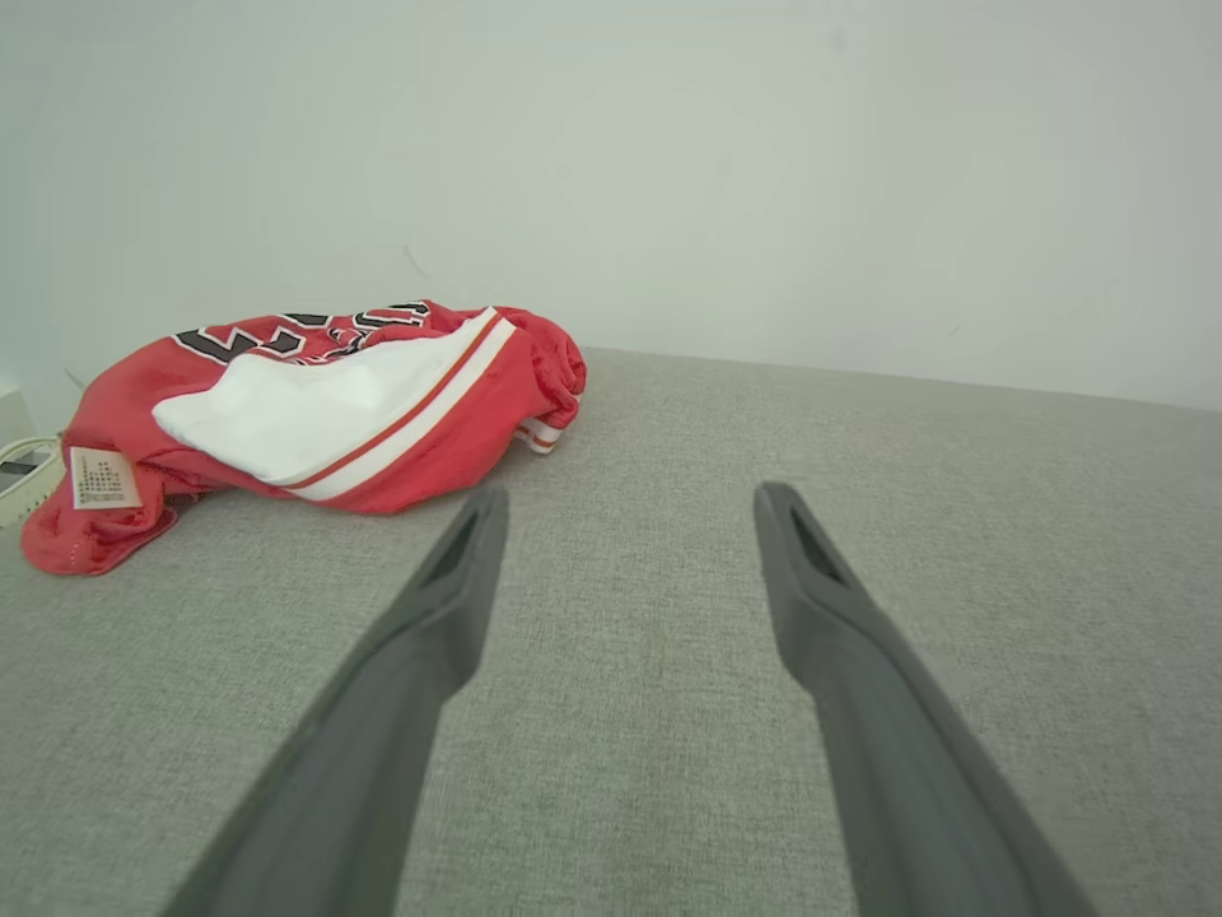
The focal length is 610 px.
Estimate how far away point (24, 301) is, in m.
0.670
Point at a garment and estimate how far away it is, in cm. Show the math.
Pixel: (349, 412)
Edge pixels: (68, 467), (582, 361)
Span in the image = √((582 − 68)² + (467 − 361)²) = 525 px
Physical span ≈ 23.3 cm
Depth = focal length × physical span / span in the image = 610 × 23.3 / 525 = 27.1 cm
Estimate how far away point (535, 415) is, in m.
0.288
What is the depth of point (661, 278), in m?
0.611
